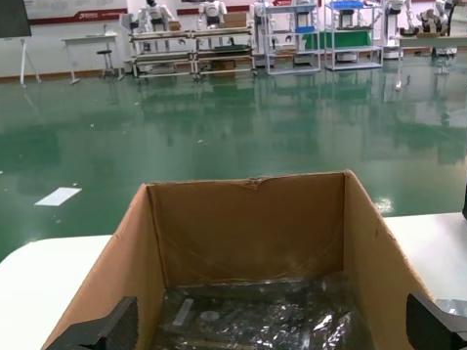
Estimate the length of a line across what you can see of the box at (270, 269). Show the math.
Real size ~ 24.8 cm
Endpoints: (97, 260), (417, 277)
Apparent size = sqrt((417 - 97)**2 + (277 - 260)**2) = 320 px
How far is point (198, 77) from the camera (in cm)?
642.6
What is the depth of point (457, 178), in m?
2.529
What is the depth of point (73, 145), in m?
3.643
